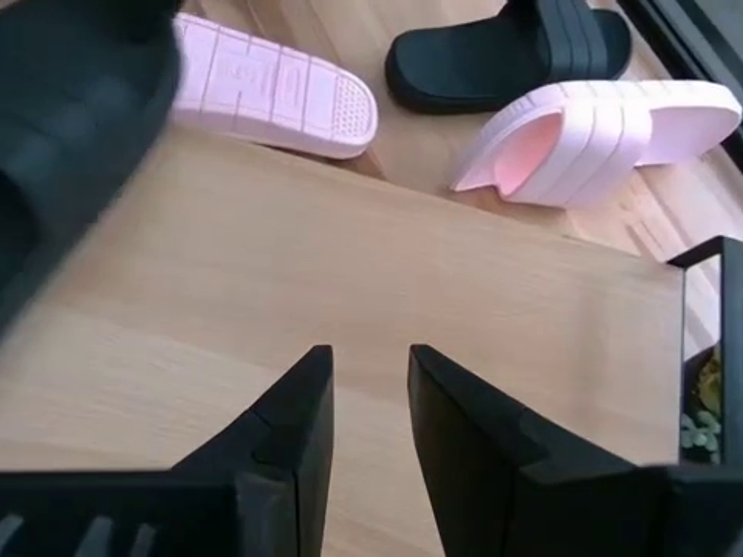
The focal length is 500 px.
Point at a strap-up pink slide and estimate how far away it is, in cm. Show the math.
Location: (559, 147)
Endpoints: (596, 81), (596, 201)
Span in pixels = 201 - 81 = 120 px
Real span ≈ 9.3 cm
Depth = focal length · real span / span in pixels = 500 · 9.3 / 120 = 38.8 cm
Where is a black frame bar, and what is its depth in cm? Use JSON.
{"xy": [725, 248], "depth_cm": 22.2}
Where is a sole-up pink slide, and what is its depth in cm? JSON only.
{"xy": [263, 93], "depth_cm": 38.4}
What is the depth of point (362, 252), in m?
0.246
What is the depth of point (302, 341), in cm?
22.9
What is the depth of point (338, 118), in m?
0.403
